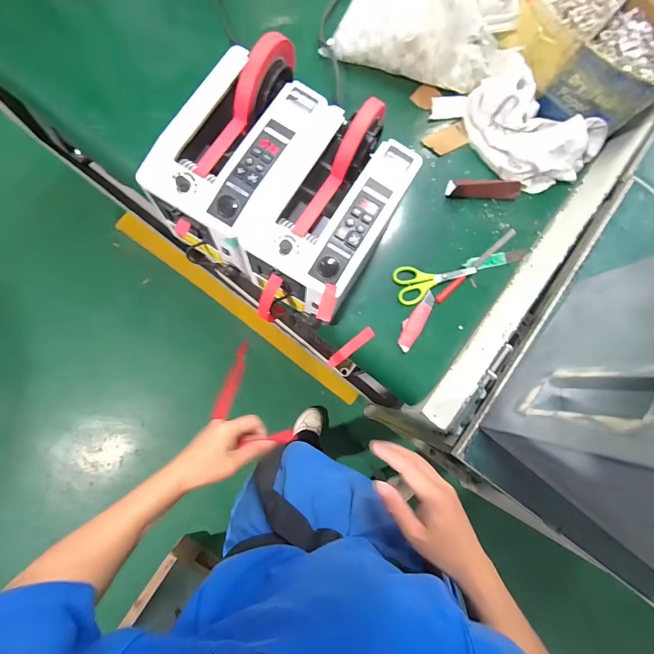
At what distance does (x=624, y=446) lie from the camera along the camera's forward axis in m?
0.297

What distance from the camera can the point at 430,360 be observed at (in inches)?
20.24

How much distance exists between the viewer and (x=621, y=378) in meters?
0.360

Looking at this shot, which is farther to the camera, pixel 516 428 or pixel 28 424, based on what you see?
pixel 28 424

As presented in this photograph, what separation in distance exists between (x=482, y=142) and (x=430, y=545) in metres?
0.600

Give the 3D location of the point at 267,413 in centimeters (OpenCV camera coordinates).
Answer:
(-21.4, 31.0, 120.9)

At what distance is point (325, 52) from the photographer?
1.928 feet

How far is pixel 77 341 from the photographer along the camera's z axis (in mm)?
1284

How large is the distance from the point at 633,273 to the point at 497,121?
0.311 meters

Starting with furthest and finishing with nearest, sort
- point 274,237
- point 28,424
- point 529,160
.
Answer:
point 28,424 > point 529,160 > point 274,237

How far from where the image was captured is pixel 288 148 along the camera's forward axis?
40.8 centimetres

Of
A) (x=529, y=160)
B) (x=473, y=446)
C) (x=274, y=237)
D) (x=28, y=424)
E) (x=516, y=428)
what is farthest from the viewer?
(x=28, y=424)

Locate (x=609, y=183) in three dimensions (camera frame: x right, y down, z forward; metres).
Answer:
(0.495, -0.249, 0.608)

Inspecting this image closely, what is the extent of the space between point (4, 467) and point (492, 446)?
4.901ft

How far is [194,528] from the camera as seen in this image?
1.139 m

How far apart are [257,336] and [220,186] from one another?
0.887 meters

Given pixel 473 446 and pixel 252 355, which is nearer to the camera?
pixel 473 446

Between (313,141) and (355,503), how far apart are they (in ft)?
1.409

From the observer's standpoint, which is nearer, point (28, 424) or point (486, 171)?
point (486, 171)

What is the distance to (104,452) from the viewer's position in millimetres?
1144

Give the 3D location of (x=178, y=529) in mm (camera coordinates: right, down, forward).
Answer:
(-502, 685, 1123)

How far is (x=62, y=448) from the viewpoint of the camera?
3.726 feet

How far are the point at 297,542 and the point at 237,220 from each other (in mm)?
352
